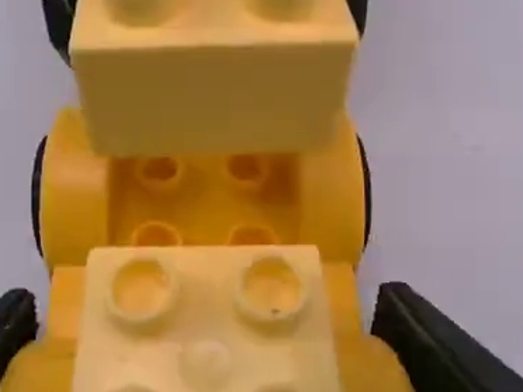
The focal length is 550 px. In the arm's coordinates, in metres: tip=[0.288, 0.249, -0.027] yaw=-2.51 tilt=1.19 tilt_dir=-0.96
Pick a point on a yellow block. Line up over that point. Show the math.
Yellow block: at (232, 200)
Spot straight below the gripper: (212, 318)
Offset right in the image ~ 0.003 m
Offset up in the image ~ 0.015 m
Image right, in the arm's axes = (cos(yaw), sin(yaw)) = (cos(-2.51), sin(-2.51)) = (-0.807, -0.590)
Image up, in the arm's axes = (-sin(yaw), cos(yaw)) = (0.590, -0.807)
Move = offset right * image right + offset up * image up = 0.003 * (-0.807, -0.590) + 0.015 * (0.590, -0.807) = (0.006, -0.014) m
Goal = tip + move = (0.288, 0.249) + (0.006, -0.014) = (0.294, 0.235) m
Distance to move = sqrt(0.006**2 + (-0.014)**2) = 0.015 m
Lined up before the move (within 0.02 m)? 0.015 < 0.02, so yes
